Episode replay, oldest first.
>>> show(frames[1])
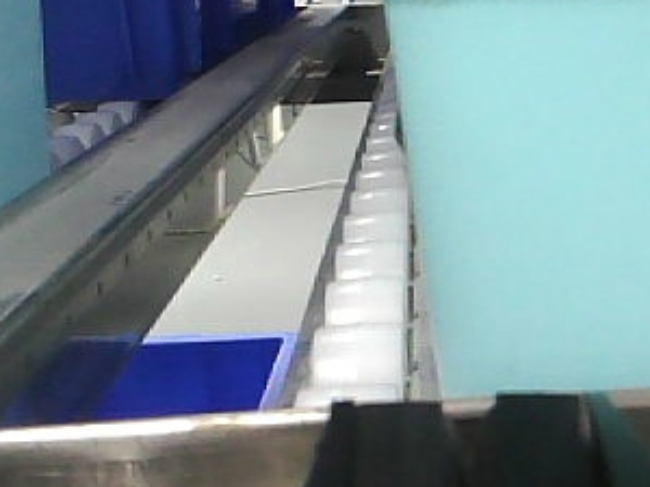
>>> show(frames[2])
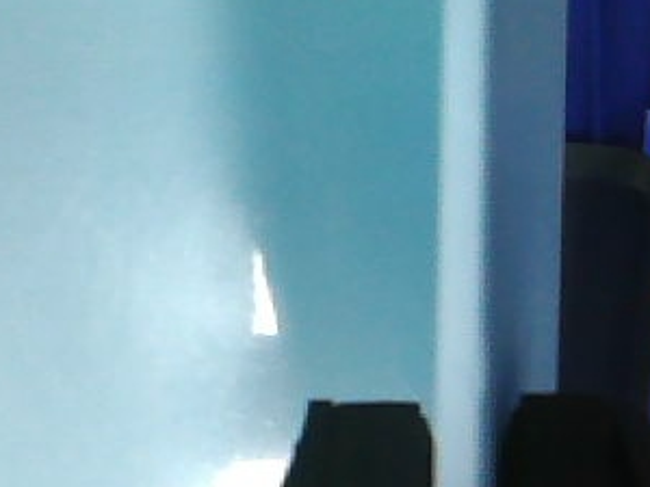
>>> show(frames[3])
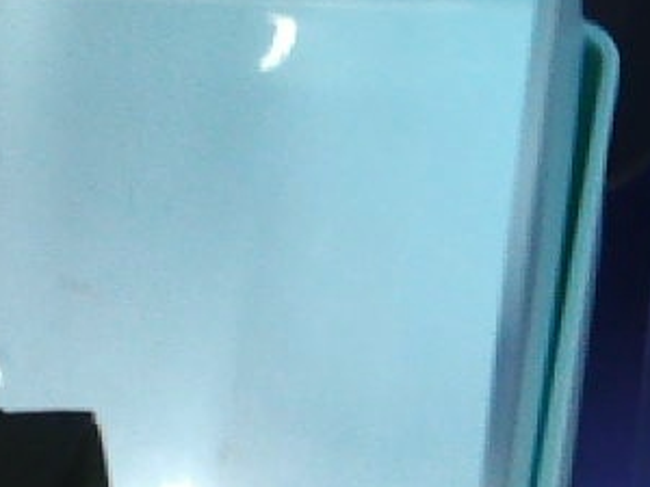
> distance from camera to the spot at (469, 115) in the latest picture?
About 275 mm.
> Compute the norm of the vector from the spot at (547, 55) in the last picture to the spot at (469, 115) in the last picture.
~87 mm
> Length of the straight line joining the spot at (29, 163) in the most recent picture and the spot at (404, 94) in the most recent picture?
~106 mm
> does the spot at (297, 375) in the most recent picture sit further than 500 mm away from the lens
No.
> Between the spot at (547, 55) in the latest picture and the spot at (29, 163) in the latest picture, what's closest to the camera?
The spot at (547, 55) in the latest picture sits closer.
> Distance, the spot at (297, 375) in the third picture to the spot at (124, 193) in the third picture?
About 70 mm apart.
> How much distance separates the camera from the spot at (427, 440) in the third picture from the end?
I'd say 104 mm.
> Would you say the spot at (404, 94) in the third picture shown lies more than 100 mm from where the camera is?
Yes.
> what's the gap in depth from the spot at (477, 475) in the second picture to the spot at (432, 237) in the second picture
By about 131 mm.
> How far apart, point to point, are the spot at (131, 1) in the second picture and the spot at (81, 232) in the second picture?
About 50 mm.
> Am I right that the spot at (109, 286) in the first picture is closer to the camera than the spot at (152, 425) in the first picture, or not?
No.
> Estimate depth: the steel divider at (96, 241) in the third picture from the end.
Close to 356 mm.
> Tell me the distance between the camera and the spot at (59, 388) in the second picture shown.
228 mm, roughly.
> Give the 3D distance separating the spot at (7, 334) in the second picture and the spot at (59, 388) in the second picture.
Around 16 mm.
